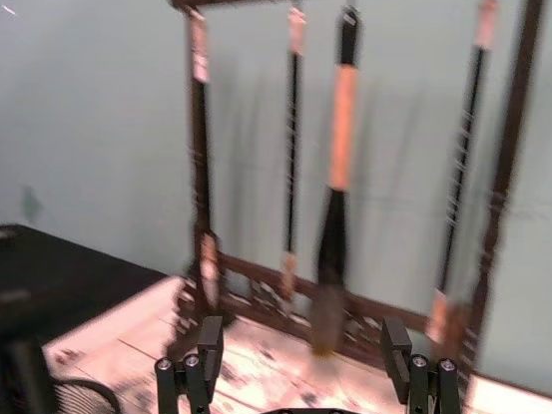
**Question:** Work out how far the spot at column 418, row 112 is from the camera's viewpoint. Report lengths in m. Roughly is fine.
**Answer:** The spot at column 418, row 112 sits about 0.35 meters away.

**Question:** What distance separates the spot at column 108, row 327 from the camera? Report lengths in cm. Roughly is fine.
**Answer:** It's about 49 centimeters away.

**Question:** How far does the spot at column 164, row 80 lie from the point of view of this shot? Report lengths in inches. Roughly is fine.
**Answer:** I'd say 21 inches.

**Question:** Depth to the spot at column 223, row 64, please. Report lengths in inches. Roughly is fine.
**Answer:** 18 inches from the camera.

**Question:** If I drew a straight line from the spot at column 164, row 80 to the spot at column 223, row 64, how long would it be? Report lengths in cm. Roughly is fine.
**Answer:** Around 10 centimeters, point to point.

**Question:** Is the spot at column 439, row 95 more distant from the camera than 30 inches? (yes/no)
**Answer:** no

